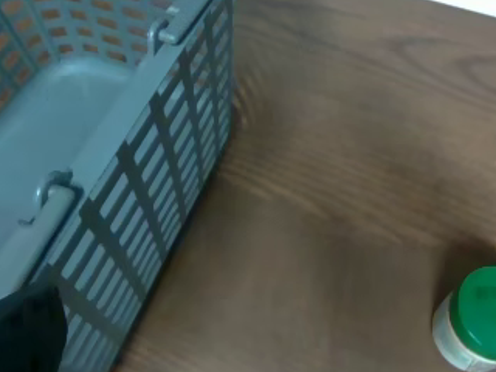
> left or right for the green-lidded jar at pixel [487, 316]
Aligning the TCP with the green-lidded jar at pixel [487, 316] requires a shift to the right.
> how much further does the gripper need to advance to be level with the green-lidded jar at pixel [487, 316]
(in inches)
In the pointing direction, the distance still to close between the jaws and the green-lidded jar at pixel [487, 316] is 8.0in.
